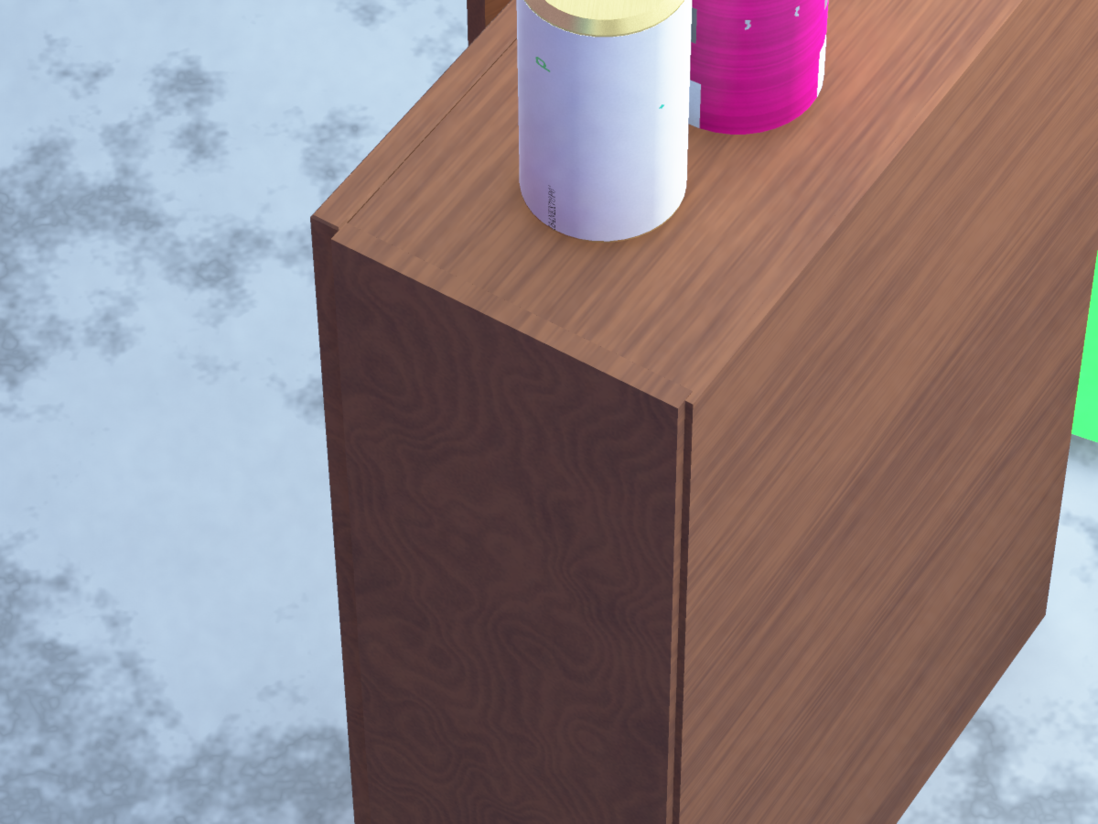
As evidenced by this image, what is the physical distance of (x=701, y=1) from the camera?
1606mm

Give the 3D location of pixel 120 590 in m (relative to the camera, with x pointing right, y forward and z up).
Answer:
(-0.229, 2.215, -0.095)

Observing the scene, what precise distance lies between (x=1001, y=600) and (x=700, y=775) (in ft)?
1.19

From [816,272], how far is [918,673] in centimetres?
44.0

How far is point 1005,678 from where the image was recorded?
2175 millimetres

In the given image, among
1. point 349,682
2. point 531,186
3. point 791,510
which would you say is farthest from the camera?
point 349,682

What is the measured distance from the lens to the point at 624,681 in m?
1.73

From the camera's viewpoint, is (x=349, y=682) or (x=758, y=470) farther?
(x=349, y=682)

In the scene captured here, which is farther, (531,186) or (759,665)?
(759,665)

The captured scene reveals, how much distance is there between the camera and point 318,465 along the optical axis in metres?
2.27

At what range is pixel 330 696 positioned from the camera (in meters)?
2.17

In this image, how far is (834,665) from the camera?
1.90 meters

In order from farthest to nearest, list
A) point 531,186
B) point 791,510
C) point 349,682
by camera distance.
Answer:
point 349,682
point 791,510
point 531,186

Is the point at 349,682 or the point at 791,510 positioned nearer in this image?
the point at 791,510

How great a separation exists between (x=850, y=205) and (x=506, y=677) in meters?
0.28

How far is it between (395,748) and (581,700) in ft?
0.49

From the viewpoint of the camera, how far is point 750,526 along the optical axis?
1.70 metres

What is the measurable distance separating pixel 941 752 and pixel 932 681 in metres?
0.09

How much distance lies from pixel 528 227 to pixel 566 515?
0.12 meters

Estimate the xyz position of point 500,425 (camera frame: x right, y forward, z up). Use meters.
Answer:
(-0.019, 1.651, -0.005)

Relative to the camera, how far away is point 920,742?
6.857 ft

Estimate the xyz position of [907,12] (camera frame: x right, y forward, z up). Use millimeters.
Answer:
(147, 1710, 164)

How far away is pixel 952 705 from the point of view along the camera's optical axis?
6.934 feet
